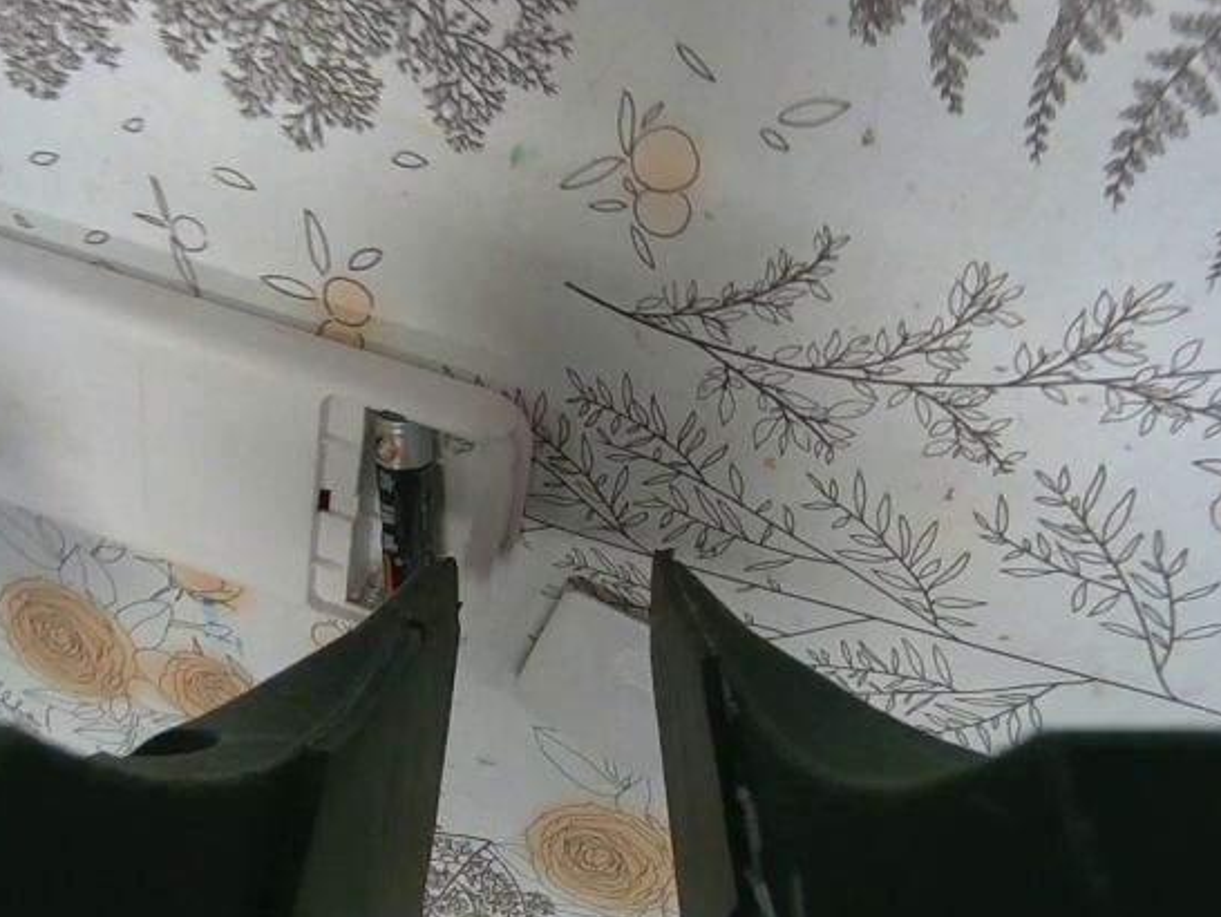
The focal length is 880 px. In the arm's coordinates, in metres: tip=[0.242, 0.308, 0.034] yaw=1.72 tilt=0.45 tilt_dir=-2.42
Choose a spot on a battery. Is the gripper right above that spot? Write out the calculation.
Battery: at (405, 446)
Where the gripper would land: (582, 520)
Error right in the image ≈ -0.027 m
Error up in the image ≈ 0.019 m
Image right, in the arm's axes = (cos(yaw), sin(yaw)) = (cos(1.72), sin(1.72)) = (-0.149, 0.989)
Image up, in the arm's axes = (-sin(yaw), cos(yaw)) = (-0.989, -0.149)
Move = error right × image right + error up × image up = -0.027 × (-0.149, 0.989) + 0.019 × (-0.989, -0.149) = (-0.015, -0.030) m
New position = tip + move = (0.242, 0.308) + (-0.015, -0.030) = (0.227, 0.278) m
Length of the move = √((-0.015)² + (-0.030)²) = 0.034 m
Lined up (within 0.02 m)? 0.034 ≥ 0.02, so no
